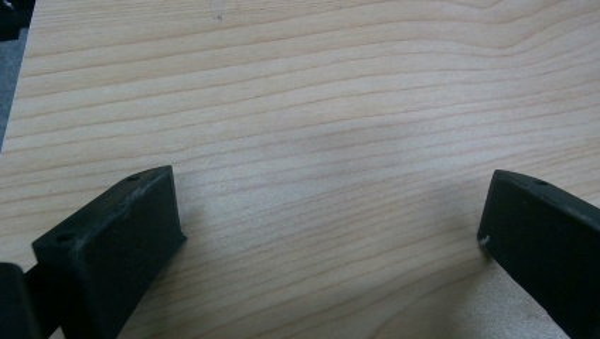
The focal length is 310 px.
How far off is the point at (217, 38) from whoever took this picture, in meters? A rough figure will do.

0.13 m

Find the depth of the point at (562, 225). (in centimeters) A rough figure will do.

6 cm

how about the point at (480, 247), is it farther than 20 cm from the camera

no

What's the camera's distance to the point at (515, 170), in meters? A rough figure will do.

0.11 m

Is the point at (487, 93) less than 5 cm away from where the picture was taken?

no

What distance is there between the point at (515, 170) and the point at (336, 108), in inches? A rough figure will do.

3 in

